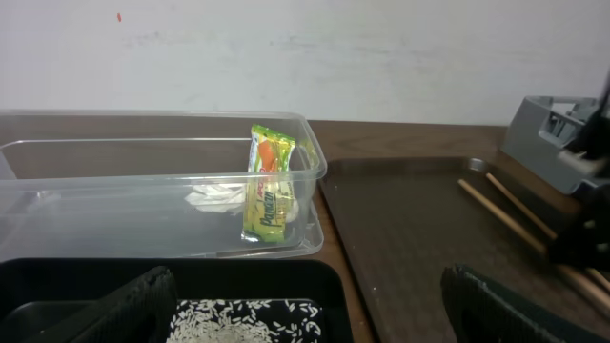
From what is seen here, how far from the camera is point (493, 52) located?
1.952 ft

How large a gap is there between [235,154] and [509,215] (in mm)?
358

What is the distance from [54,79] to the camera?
20.50 inches

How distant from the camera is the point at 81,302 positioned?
0.817 ft

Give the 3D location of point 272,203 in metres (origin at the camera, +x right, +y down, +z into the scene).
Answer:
(-0.032, 0.028, 0.284)

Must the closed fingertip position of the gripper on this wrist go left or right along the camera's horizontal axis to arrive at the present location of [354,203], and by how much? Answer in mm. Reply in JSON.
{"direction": "right", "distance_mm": 60}

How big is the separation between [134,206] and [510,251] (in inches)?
15.15

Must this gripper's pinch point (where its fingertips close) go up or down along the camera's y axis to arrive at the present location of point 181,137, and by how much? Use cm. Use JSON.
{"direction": "up", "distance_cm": 7.3}

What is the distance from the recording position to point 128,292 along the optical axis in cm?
7.5

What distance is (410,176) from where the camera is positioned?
0.460 m

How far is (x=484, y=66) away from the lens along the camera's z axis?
60.8cm

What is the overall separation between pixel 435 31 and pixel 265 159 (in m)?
0.428

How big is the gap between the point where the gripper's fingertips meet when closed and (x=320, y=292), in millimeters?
180

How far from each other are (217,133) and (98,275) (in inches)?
7.17

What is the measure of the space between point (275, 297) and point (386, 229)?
0.511 ft

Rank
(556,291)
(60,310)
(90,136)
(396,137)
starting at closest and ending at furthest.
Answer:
(60,310) → (556,291) → (90,136) → (396,137)

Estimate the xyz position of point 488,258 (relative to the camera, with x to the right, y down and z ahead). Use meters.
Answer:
(0.196, 0.093, 0.332)

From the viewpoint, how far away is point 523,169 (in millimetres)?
521

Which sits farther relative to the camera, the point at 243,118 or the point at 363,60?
the point at 363,60

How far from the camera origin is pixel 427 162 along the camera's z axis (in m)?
0.486

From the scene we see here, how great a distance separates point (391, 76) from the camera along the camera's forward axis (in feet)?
1.949

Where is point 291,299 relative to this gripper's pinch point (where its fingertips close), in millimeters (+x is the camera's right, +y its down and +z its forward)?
(-13, 76, 171)

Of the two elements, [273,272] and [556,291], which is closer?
[273,272]

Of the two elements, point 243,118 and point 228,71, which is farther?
point 228,71

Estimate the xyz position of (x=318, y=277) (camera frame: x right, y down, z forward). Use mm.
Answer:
(9, 88, 258)

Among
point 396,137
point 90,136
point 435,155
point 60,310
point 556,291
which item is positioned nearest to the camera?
point 60,310

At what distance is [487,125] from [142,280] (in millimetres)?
755
